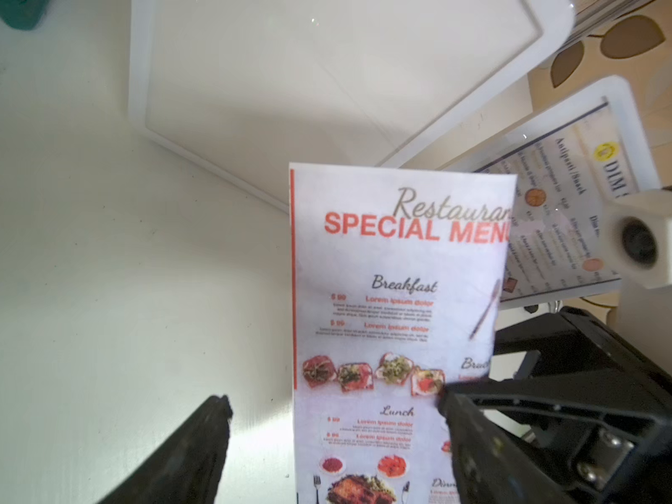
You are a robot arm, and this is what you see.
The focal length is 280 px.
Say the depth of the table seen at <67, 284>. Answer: 0.184 m
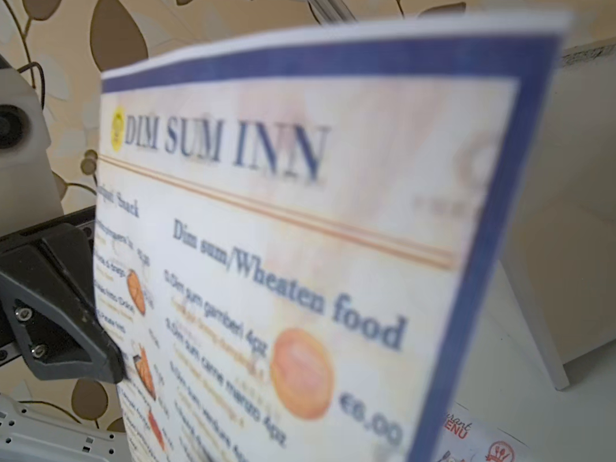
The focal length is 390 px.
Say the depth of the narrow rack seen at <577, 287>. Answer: 0.402 m
